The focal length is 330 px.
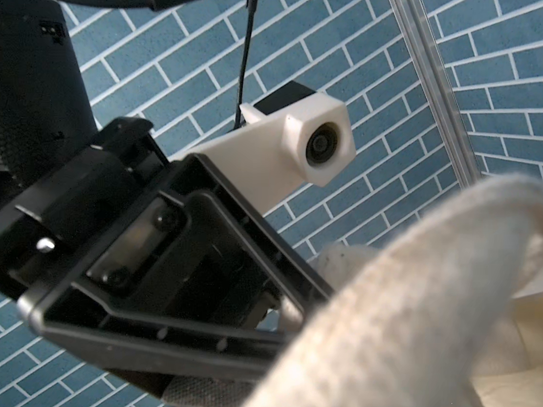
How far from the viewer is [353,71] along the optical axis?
0.582m

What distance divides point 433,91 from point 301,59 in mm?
245

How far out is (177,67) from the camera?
1.814 feet

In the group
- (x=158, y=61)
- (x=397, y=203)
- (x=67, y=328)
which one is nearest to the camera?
(x=67, y=328)

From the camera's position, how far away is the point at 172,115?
568 millimetres

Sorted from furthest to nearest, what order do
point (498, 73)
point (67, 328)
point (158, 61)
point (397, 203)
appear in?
point (397, 203) → point (158, 61) → point (498, 73) → point (67, 328)

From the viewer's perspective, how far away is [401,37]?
1.892 ft

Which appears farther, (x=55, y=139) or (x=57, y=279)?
(x=55, y=139)

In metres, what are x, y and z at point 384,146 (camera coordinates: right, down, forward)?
(0.218, -0.099, 0.617)

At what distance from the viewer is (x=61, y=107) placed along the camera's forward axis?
12.8 cm

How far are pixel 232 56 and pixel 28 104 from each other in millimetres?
475

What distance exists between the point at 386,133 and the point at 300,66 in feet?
0.642

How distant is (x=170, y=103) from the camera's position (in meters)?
0.563

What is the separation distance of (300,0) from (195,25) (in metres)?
0.171

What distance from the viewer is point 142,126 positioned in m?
0.102

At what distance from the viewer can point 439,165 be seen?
0.635m

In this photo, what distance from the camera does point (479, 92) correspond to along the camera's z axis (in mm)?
511

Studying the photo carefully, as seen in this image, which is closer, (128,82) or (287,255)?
(287,255)

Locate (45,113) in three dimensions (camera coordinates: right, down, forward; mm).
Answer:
(-76, -28, 124)

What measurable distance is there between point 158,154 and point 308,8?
0.540 m

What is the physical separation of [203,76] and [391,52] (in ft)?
1.069

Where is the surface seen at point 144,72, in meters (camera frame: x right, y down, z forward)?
(-0.191, -0.186, 0.550)
